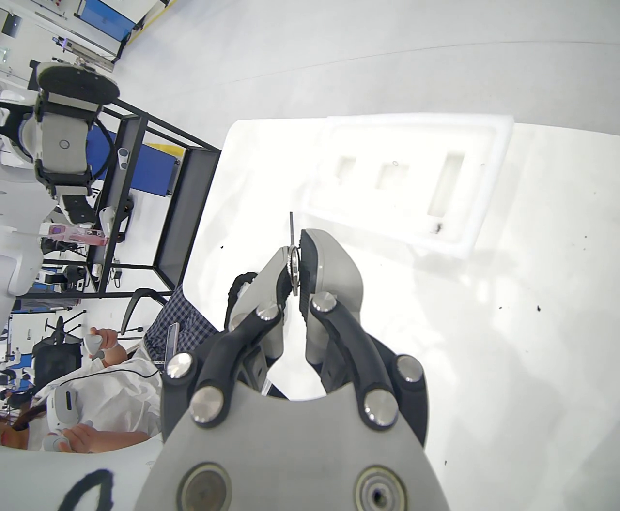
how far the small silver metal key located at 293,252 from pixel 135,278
~10.2 feet.

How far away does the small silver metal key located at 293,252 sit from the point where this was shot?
~0.4 feet.

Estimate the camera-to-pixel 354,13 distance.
~4.1 feet.

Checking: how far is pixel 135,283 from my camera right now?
~8.4 feet.

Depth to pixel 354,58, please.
~3.9 feet.

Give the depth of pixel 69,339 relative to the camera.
~9.1 feet.

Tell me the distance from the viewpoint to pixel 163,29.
~10.2 feet.

